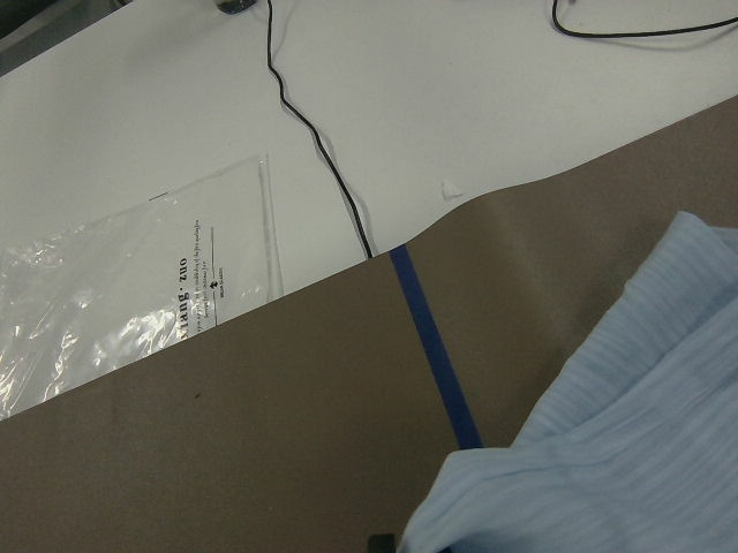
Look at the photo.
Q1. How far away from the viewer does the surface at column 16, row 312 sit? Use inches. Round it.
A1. 22

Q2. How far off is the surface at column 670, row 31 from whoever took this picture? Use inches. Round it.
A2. 17

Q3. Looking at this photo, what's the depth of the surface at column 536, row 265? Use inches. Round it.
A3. 11

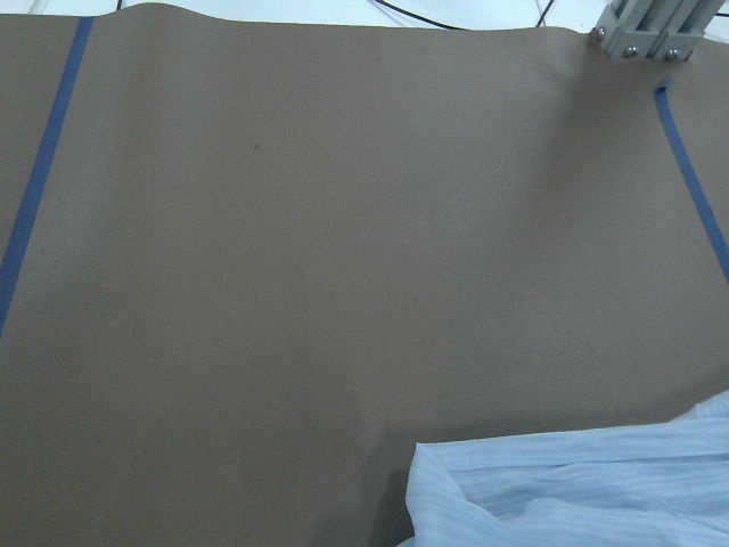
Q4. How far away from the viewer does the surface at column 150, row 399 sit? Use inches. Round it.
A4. 10

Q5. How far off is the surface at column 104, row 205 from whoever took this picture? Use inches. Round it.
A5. 12

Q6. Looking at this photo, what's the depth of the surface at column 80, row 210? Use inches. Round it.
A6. 11

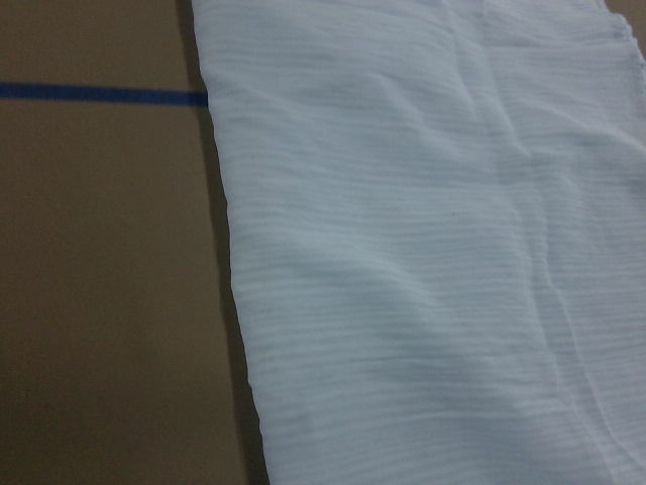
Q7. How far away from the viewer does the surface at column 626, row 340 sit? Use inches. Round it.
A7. 11

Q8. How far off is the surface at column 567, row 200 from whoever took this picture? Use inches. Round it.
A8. 12

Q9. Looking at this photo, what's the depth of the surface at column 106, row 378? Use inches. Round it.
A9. 8

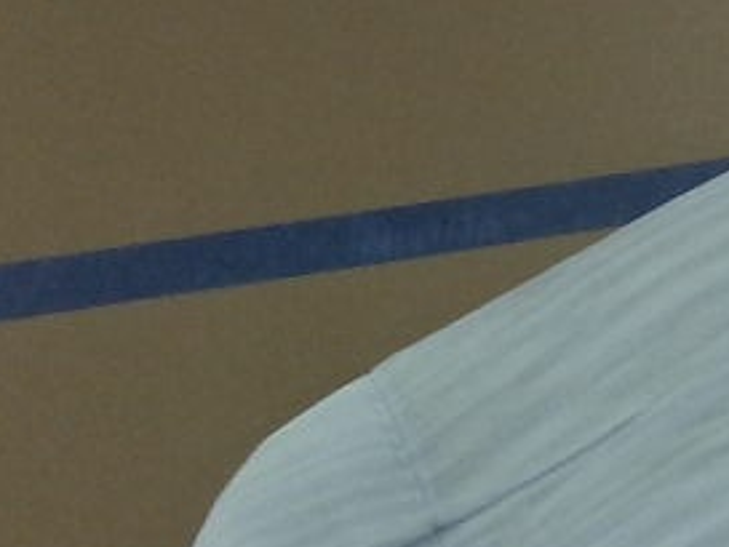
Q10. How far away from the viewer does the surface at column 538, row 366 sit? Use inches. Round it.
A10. 7

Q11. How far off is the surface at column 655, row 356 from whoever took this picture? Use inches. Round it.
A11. 7

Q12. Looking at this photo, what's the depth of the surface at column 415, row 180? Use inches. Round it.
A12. 8

